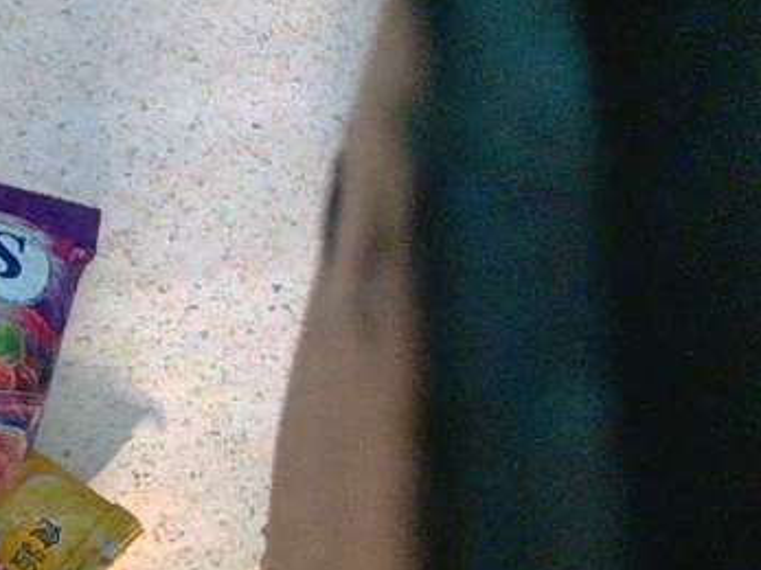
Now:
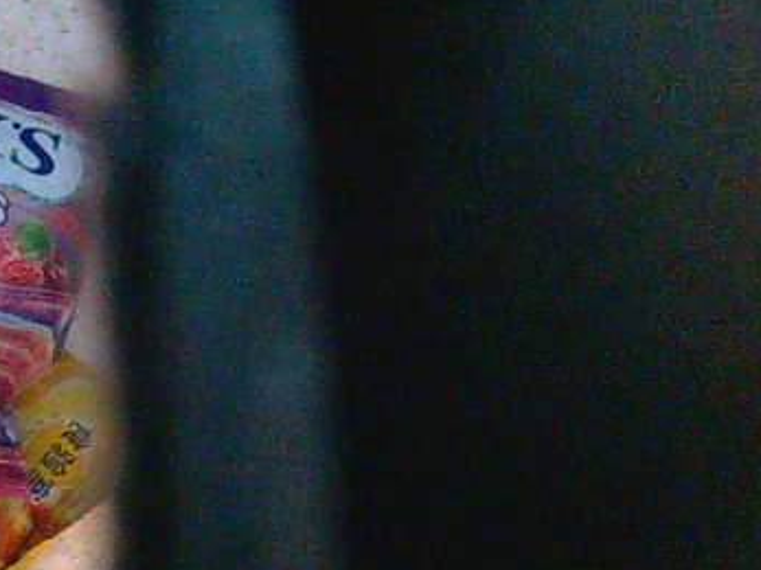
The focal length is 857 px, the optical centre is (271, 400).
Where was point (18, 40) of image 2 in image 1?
out of view
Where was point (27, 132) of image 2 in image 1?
out of view
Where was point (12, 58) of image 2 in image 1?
out of view
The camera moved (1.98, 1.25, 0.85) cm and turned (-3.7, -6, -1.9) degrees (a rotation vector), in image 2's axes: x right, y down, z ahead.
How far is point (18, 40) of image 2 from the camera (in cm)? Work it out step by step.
Same point in image 1: out of view, so can't triangulate
Depth by eye ≈ 31.1 cm
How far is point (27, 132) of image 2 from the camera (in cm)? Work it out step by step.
Same point in image 1: out of view, so can't triangulate
Depth by eye ≈ 28.3 cm
